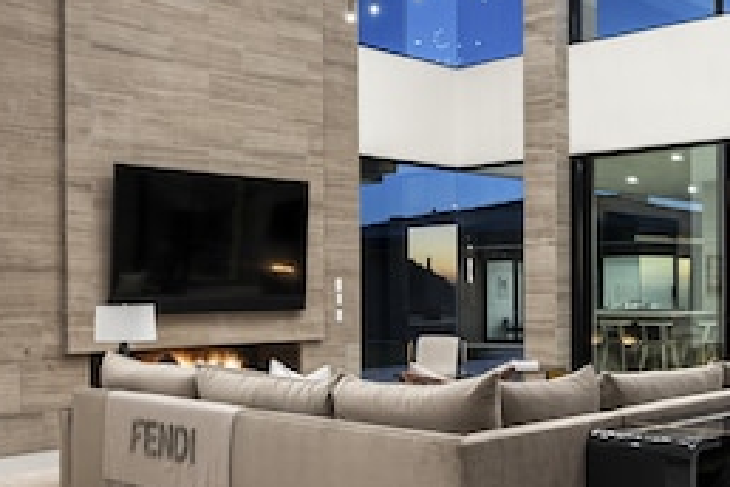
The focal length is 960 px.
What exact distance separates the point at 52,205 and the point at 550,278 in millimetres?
4837

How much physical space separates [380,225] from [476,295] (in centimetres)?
164

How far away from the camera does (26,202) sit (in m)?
8.44

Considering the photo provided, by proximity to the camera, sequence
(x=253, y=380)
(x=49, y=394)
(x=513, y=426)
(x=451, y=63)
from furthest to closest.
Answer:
(x=451, y=63), (x=49, y=394), (x=253, y=380), (x=513, y=426)

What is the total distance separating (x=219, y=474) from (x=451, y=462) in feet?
5.15

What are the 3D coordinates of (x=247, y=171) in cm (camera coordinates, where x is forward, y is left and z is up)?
(960, 107, 69)

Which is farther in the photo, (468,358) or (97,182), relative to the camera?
(468,358)

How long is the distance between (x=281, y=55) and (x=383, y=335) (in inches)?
135

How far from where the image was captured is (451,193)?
39.4ft

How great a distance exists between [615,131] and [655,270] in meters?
1.52

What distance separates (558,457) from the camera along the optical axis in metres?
4.01

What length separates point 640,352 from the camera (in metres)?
9.79

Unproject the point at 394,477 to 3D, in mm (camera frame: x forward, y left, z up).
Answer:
(3903, -134, -941)

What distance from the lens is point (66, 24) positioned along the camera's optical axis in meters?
8.54

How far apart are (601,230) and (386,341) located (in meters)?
2.87

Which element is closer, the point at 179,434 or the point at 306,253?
the point at 179,434

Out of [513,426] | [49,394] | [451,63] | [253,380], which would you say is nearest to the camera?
[513,426]

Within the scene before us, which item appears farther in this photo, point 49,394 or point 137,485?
point 49,394

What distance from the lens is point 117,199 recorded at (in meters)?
8.59

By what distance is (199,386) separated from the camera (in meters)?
5.35

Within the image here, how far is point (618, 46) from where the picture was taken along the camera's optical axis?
32.2 feet

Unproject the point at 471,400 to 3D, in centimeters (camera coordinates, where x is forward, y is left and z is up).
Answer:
(391, -44, -64)

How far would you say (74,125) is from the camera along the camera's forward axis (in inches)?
337
